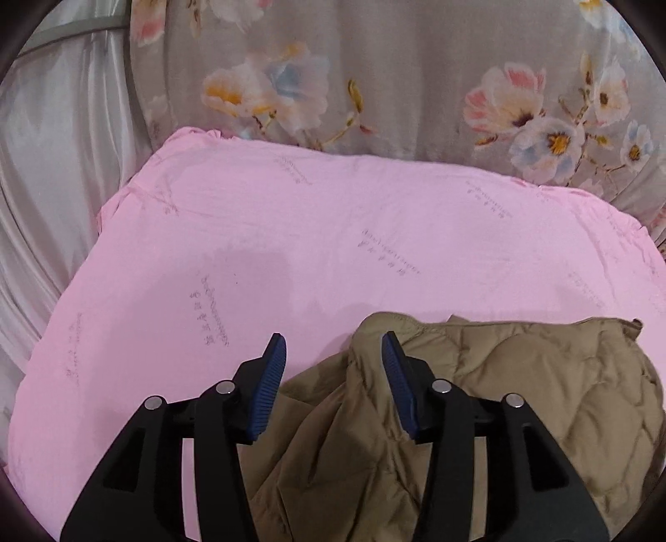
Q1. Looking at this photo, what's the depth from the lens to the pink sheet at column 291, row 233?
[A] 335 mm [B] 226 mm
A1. A

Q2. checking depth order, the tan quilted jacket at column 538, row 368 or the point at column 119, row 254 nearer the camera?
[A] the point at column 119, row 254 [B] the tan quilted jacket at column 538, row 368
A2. B

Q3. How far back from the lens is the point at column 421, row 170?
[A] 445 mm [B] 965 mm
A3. A

